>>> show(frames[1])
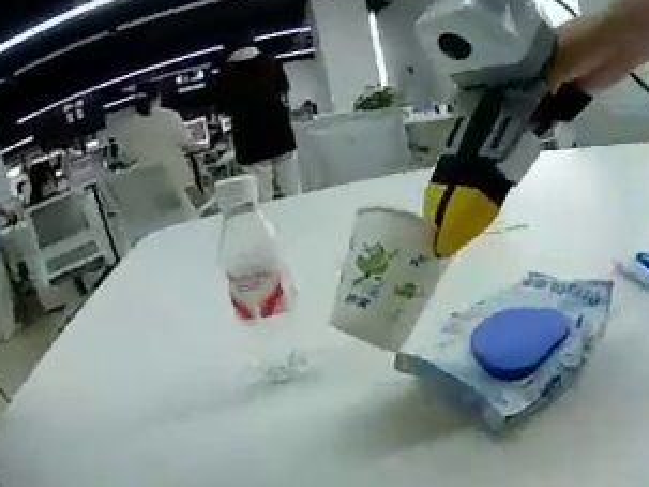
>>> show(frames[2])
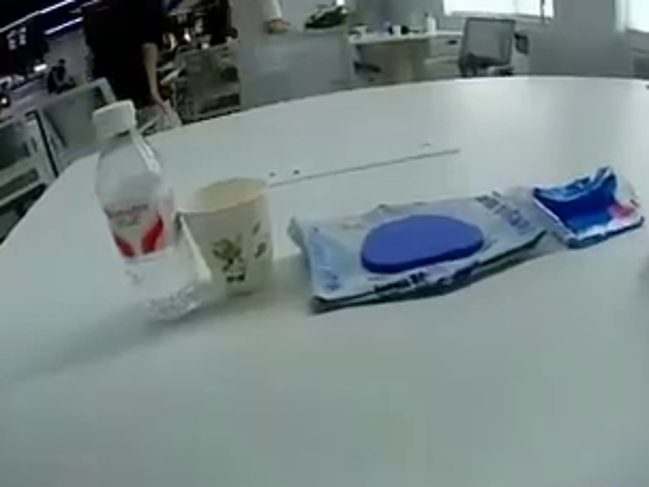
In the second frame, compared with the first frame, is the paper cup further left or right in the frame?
left
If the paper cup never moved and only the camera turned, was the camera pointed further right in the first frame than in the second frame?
no
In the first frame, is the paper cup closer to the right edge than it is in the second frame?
yes
